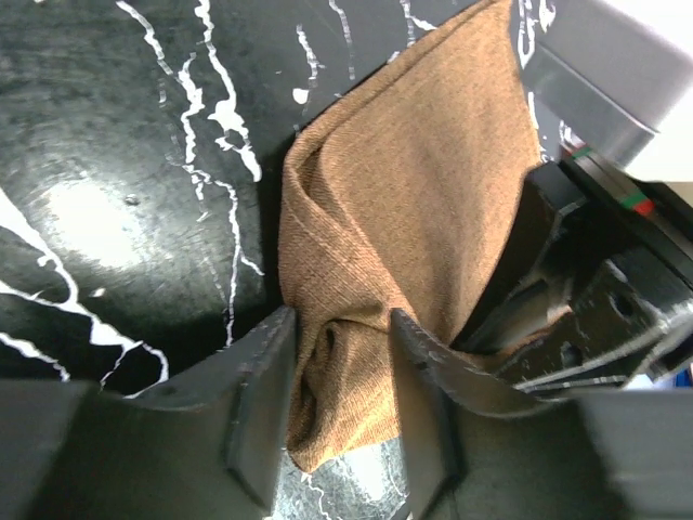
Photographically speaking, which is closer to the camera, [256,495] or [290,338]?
[256,495]

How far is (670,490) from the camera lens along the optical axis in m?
0.03

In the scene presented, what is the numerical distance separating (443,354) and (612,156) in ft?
0.18

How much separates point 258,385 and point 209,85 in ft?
0.29

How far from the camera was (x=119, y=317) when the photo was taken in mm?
114

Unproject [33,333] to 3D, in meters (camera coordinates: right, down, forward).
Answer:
(-0.076, 0.017, 0.101)

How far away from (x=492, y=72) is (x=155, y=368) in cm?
21.2

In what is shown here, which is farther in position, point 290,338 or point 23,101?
point 290,338

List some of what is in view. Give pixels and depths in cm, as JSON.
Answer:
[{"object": "napkin", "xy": [412, 207], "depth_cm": 18.9}]

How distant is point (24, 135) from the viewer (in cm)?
9.7

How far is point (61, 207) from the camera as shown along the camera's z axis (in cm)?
10.3

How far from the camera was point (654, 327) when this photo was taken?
4.36 inches

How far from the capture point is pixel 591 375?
14.4cm

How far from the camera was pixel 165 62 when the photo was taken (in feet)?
0.38

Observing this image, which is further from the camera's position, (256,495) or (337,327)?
(337,327)

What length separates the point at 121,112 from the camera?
11.1 cm

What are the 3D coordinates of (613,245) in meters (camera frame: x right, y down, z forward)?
(0.084, -0.006, 0.133)
